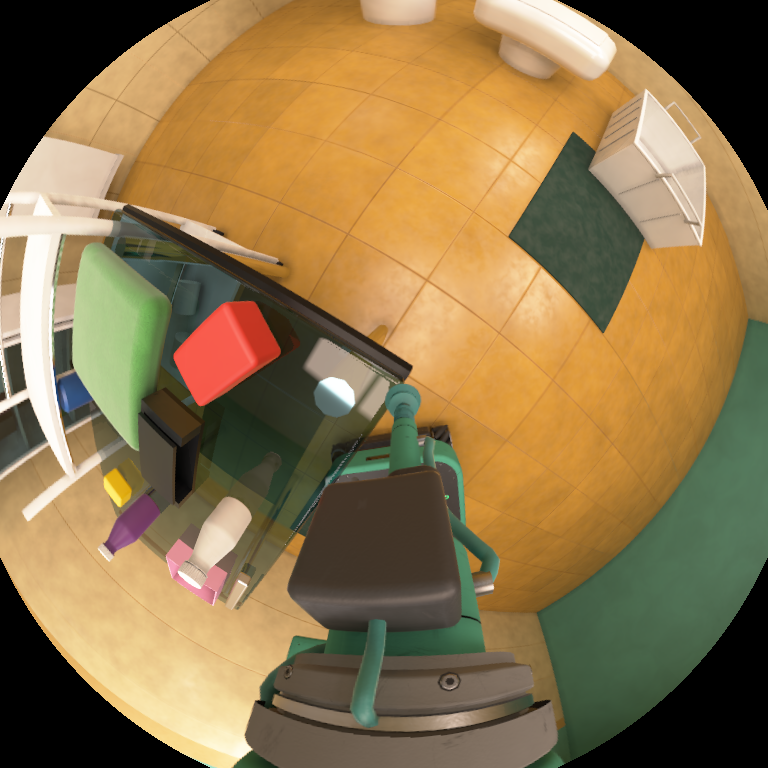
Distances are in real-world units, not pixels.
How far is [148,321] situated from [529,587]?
2737 mm

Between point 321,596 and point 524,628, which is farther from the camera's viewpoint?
point 524,628

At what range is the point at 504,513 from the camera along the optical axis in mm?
1165

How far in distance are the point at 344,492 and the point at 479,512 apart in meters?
1.386

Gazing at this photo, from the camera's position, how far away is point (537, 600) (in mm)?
1583

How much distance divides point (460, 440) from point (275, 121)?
1.716m

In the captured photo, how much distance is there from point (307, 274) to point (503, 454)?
3.714 ft

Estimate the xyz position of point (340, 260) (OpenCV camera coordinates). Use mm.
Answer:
(-160, -454, 850)

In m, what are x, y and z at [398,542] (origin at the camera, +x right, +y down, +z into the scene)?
(0.003, 0.030, 0.041)

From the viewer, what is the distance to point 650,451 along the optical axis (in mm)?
1006

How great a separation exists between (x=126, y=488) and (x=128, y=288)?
48.4 centimetres

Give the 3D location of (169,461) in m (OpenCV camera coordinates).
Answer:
(-0.255, 0.092, 0.216)

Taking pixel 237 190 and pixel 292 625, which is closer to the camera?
pixel 237 190

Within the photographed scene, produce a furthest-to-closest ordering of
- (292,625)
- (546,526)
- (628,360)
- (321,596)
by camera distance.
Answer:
1. (546,526)
2. (292,625)
3. (628,360)
4. (321,596)

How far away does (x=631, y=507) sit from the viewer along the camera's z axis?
3.817ft

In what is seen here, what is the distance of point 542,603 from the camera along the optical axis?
1623 mm

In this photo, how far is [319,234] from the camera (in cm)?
82.1

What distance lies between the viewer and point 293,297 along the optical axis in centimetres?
22.8

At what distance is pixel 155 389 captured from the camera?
0.234 meters

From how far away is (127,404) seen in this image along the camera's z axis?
0.670ft

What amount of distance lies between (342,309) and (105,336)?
0.785 m

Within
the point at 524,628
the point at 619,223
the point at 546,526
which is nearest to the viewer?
the point at 619,223

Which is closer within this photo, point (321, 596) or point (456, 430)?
point (321, 596)
